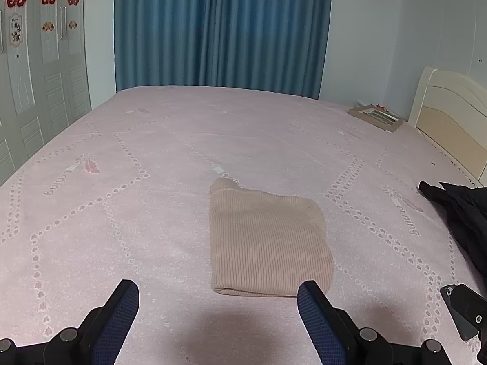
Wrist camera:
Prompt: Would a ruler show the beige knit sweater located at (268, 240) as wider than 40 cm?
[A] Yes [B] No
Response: B

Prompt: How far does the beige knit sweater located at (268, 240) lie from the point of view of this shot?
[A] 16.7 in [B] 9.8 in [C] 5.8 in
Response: A

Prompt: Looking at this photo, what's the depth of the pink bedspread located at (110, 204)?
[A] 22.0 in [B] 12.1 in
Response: A

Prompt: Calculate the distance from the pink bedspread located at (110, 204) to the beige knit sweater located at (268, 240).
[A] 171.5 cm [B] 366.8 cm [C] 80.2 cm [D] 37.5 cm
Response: D

